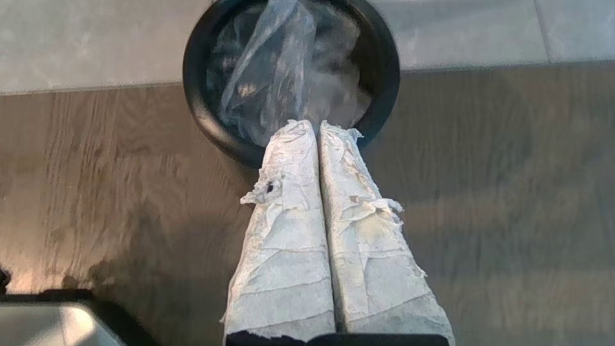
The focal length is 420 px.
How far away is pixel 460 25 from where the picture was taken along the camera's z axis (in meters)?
0.793

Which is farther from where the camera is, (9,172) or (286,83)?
(9,172)

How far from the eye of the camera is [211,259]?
672 mm

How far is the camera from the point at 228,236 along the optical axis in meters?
0.681

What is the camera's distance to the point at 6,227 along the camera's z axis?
26.49 inches

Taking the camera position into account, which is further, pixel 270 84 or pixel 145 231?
pixel 145 231

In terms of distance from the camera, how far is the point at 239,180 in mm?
692

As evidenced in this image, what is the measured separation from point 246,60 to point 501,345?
0.599 metres

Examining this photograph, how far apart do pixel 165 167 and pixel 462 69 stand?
561 mm

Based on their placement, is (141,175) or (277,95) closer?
(277,95)

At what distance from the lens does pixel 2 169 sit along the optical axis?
2.268ft

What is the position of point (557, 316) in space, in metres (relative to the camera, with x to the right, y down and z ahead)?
(0.395, 0.229, 0.695)

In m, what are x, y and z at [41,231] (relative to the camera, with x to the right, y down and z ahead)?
(-0.452, 0.100, 0.673)

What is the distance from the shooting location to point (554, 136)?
0.755 m

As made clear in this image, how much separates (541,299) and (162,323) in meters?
0.610

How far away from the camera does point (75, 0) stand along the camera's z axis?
0.772m

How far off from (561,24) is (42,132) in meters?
0.976

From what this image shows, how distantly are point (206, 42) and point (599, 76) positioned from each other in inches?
28.91

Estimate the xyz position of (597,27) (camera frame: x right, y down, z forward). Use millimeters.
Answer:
(538, -273, 804)

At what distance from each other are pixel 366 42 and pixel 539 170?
476mm

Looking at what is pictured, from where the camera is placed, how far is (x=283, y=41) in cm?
37.4
